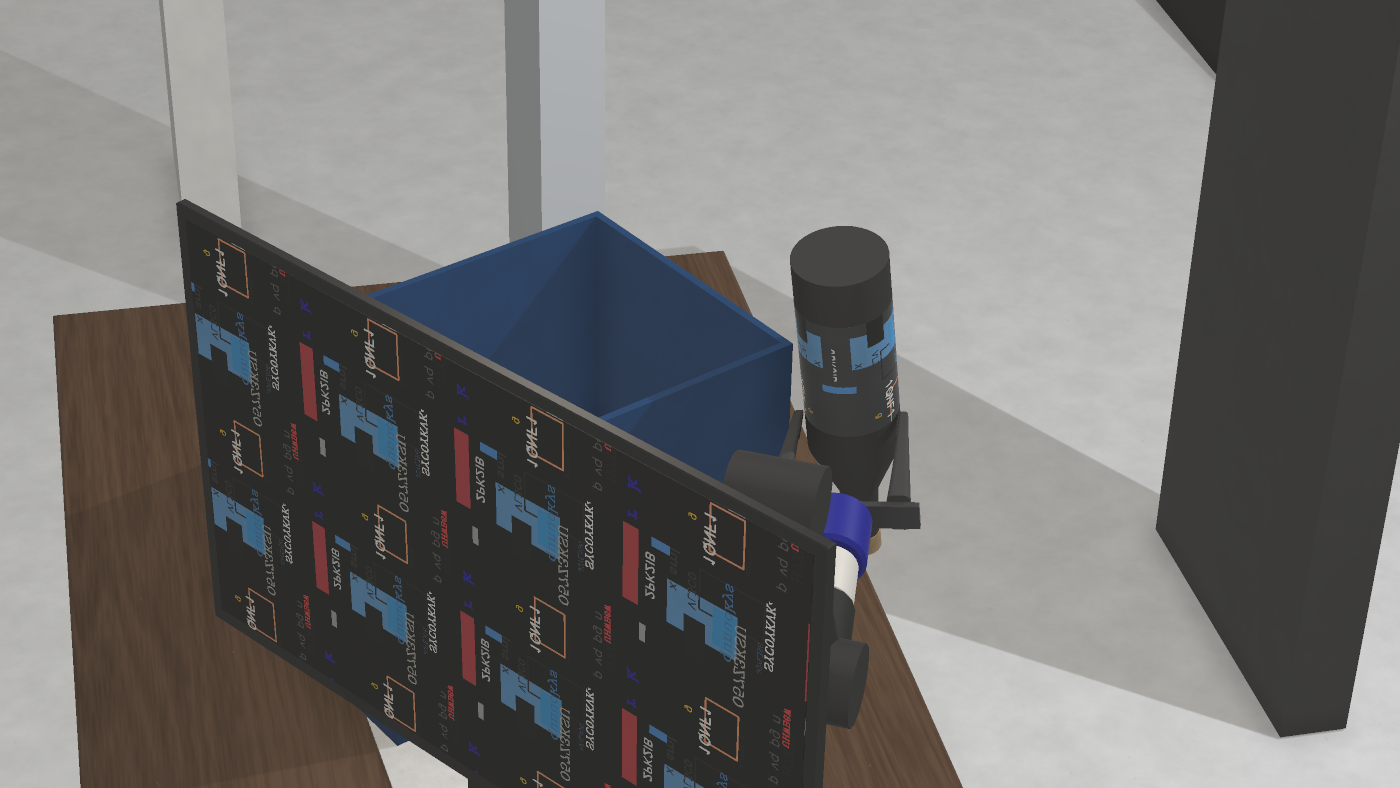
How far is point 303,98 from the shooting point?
192.26 inches

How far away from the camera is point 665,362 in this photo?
7.794ft

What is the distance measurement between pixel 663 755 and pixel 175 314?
1069 mm

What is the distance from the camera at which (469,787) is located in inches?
76.35

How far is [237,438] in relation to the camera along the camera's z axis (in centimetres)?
193.9

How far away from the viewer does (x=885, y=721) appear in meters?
2.19

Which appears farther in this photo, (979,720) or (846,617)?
(979,720)

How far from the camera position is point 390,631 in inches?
75.08

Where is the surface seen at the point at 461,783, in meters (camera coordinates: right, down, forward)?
(-0.179, 0.292, 2.115)

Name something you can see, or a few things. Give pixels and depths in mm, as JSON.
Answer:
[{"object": "bottle", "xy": [847, 356], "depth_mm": 2165}]

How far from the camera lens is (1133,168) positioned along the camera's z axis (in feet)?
15.52

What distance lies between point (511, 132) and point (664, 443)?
192.5cm

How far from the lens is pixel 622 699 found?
1755mm

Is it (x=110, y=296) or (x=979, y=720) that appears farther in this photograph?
(x=110, y=296)

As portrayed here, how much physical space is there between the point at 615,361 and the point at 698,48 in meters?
2.70

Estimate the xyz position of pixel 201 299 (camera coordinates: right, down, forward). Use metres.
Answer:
(-0.335, -0.064, 1.898)

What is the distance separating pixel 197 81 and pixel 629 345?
2.07 metres

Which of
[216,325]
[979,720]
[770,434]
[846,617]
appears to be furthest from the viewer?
[979,720]
